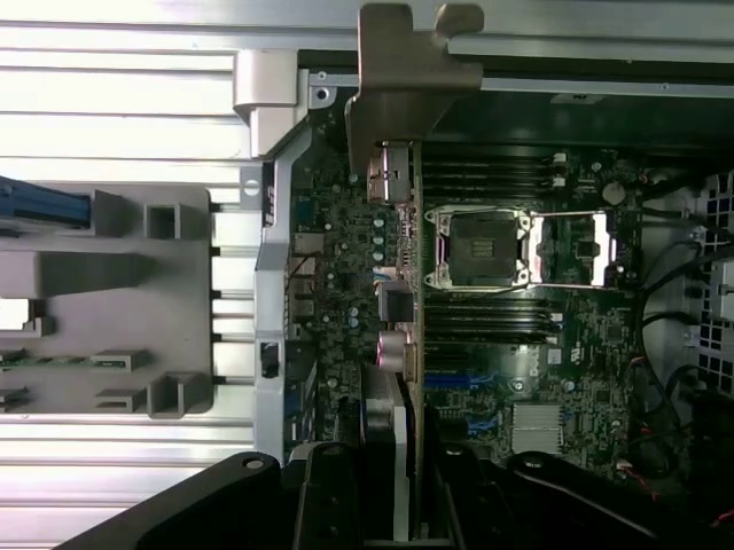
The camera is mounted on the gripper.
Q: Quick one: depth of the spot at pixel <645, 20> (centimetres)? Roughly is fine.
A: approx. 40 centimetres
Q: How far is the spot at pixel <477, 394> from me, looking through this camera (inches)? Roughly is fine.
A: approx. 16 inches
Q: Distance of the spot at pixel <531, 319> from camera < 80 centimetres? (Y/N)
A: Y
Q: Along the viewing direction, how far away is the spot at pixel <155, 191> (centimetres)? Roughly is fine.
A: approx. 40 centimetres
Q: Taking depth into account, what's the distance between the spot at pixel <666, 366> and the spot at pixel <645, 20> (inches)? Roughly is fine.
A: approx. 12 inches
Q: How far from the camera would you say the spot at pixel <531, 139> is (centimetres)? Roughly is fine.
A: approx. 38 centimetres
